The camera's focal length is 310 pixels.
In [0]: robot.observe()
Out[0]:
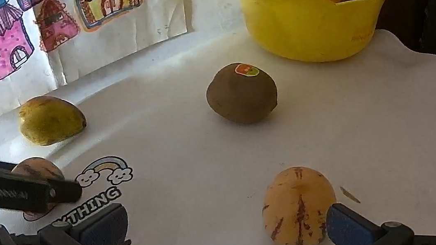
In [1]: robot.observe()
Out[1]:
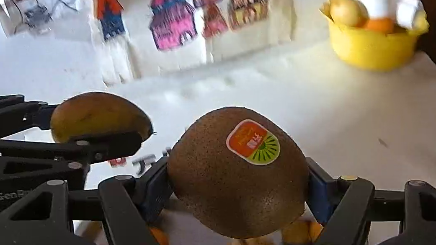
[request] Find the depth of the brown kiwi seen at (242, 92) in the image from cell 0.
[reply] 26.8 cm
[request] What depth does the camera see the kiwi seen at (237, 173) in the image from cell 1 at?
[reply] 10.7 cm
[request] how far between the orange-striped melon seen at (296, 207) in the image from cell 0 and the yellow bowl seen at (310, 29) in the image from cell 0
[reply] 20.7 cm
